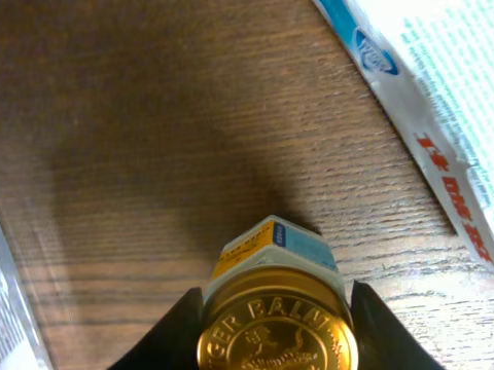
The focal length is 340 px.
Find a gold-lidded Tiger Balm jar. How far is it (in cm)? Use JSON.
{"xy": [278, 322], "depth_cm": 7.4}
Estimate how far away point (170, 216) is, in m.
0.129
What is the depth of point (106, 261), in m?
0.134
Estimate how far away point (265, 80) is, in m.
0.117
